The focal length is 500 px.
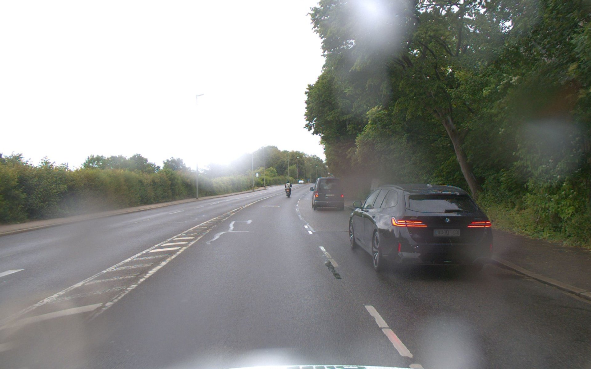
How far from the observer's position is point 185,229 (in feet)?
51.9

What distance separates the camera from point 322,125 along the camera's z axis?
57032mm

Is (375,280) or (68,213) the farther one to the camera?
(68,213)

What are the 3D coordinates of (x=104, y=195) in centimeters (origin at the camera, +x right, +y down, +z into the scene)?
(-1203, 82, 3057)

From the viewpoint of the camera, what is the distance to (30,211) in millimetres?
22745

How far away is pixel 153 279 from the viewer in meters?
7.77

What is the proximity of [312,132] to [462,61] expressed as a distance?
37.8 m

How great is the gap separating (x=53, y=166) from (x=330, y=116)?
86.3 ft

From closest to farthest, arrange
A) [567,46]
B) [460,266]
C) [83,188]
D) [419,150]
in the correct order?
[460,266] < [567,46] < [419,150] < [83,188]

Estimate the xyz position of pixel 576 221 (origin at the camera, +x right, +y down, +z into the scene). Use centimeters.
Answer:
(606, 84, 1089)

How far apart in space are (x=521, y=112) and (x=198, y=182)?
41.3 metres

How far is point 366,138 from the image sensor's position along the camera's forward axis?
29.7 m

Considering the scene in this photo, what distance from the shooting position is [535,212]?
515 inches

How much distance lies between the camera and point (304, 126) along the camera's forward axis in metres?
51.9

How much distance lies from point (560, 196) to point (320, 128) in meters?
37.2

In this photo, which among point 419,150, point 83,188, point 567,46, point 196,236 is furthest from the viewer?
point 83,188

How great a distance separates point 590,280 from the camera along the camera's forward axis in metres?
7.52

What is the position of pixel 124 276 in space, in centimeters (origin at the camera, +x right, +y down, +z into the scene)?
(-281, 146, 797)

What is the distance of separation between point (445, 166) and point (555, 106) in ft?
49.0

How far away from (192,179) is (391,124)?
33586 mm

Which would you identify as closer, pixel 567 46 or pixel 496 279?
pixel 496 279

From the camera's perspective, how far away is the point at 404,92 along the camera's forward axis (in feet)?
67.0

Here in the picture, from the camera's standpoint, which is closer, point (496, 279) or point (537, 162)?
point (496, 279)
